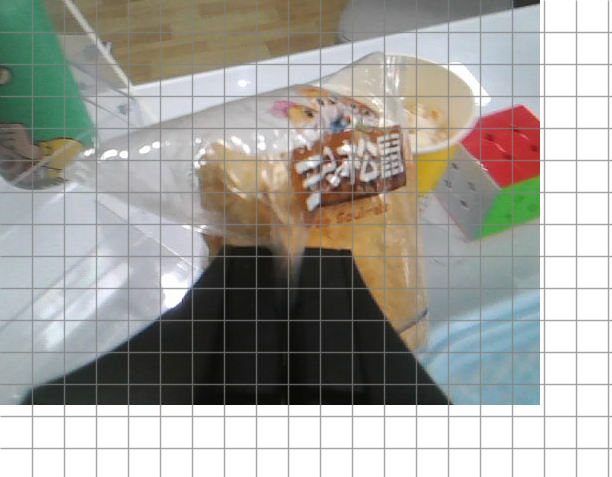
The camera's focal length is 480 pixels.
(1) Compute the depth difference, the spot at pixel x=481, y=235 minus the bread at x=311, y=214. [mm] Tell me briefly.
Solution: Looks like 365 mm.
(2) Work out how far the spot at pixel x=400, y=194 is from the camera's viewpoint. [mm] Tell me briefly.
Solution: It's 138 mm away.
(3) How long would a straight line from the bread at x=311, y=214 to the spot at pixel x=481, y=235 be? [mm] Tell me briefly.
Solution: About 419 mm.
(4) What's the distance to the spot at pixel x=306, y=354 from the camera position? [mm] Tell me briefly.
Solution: Close to 78 mm.
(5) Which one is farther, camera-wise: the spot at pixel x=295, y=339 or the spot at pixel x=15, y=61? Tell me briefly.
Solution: The spot at pixel x=15, y=61 is further.
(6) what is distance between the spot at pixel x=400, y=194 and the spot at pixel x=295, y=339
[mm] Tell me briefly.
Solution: Estimated: 68 mm.
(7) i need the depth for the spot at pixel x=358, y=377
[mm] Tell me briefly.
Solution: It's about 74 mm away.
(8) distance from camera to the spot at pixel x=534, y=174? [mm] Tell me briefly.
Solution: The spot at pixel x=534, y=174 sits about 429 mm away.
